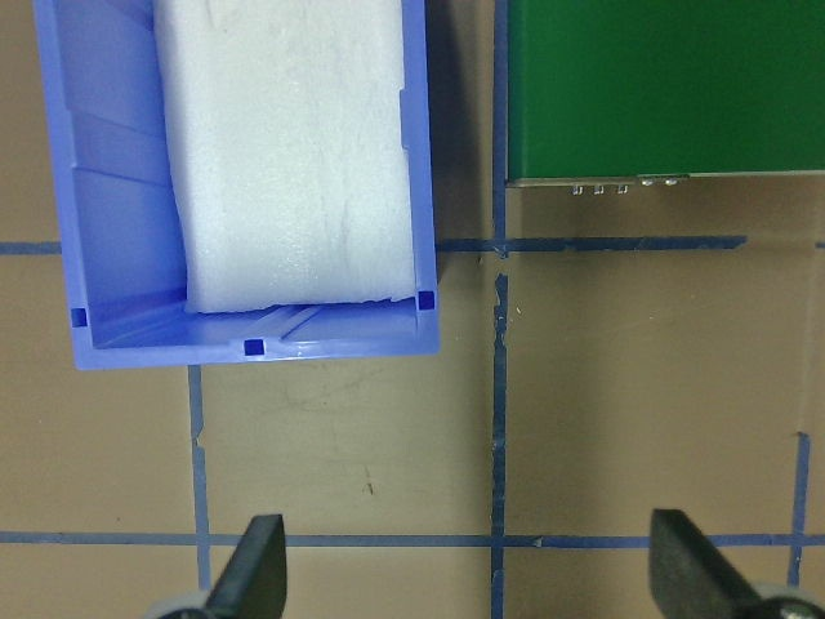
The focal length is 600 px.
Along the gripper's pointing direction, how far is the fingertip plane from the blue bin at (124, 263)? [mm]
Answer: 205
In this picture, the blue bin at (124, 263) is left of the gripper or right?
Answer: left
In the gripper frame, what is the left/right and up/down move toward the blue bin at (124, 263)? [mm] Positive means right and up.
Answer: -189, 63
